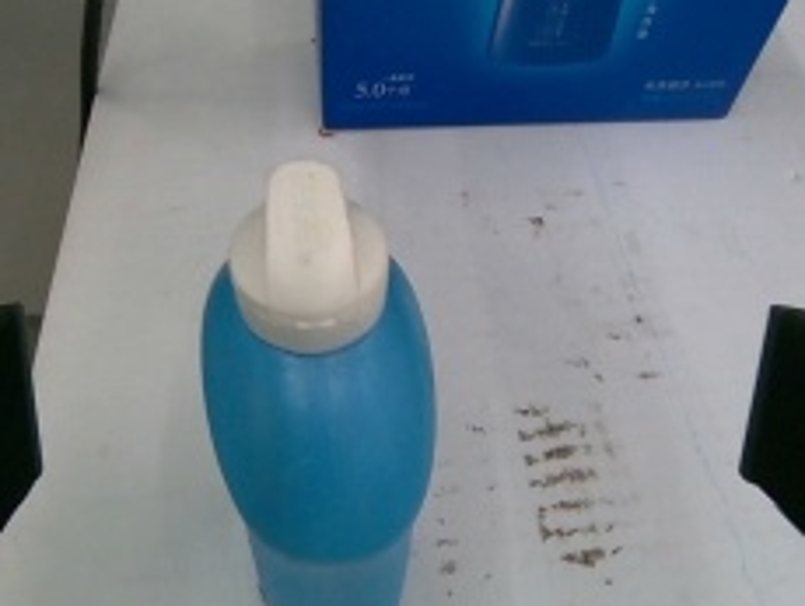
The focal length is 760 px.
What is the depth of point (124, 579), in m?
0.300
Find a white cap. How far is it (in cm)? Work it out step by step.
Pixel: (309, 257)
Edge pixels: (309, 162), (309, 352)
Size in pixels = 352 - 162 = 190 px
Actual size: about 3.8 cm
Distance = focal length * actual size / size in pixels = 760 * 3.8 / 190 = 15.2 cm
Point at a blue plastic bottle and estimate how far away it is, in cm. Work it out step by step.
Pixel: (316, 355)
Edge pixels: (211, 422), (432, 422)
Size in pixels = 432 - 211 = 221 px
Actual size: about 4.8 cm
Distance = focal length * actual size / size in pixels = 760 * 4.8 / 221 = 16.5 cm
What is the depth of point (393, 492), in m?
0.161
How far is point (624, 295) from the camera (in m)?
0.379
